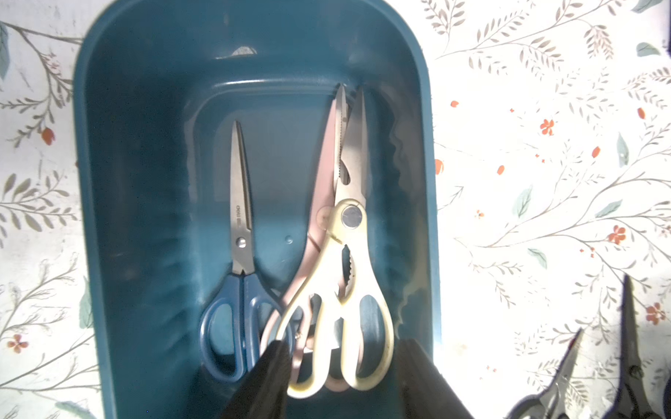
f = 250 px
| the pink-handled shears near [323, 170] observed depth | 0.178 m |
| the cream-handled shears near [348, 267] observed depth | 0.175 m |
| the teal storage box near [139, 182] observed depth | 0.138 m |
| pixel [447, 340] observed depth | 0.197 m |
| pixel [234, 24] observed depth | 0.133 m |
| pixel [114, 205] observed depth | 0.123 m |
